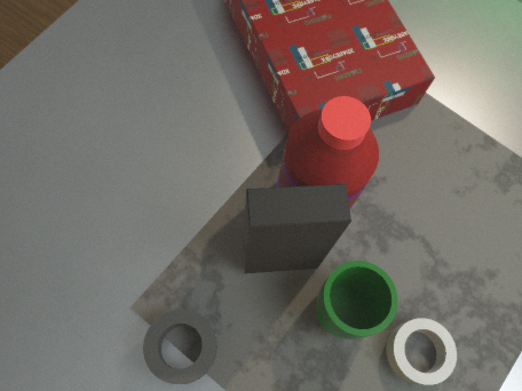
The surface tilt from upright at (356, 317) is 89 deg.
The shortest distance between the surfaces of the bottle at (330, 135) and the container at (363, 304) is 3.8 cm.
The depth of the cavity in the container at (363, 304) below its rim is 5.6 cm.
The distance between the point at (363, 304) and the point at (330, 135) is 16.3 cm.
